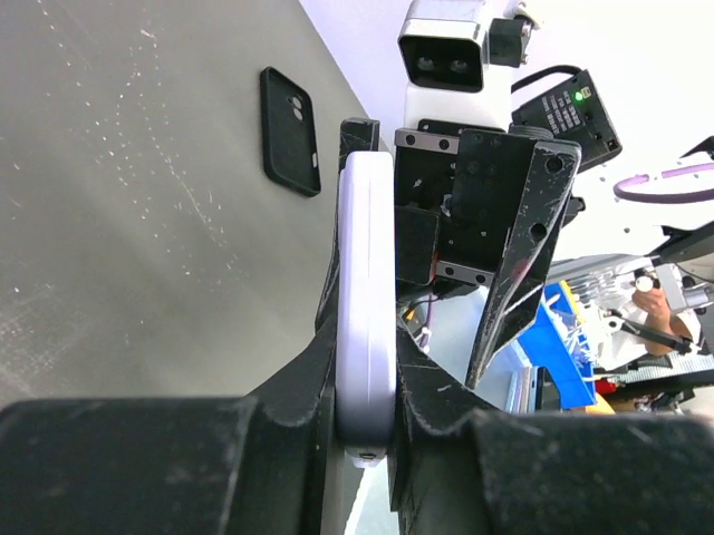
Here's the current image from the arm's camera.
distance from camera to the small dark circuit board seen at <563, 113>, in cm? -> 27.3 cm
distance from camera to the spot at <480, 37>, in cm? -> 19.8 cm
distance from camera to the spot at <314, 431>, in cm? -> 6.2 cm
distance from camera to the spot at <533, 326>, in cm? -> 90.7 cm
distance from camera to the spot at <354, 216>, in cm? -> 10.0 cm
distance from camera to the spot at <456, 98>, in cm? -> 23.3 cm
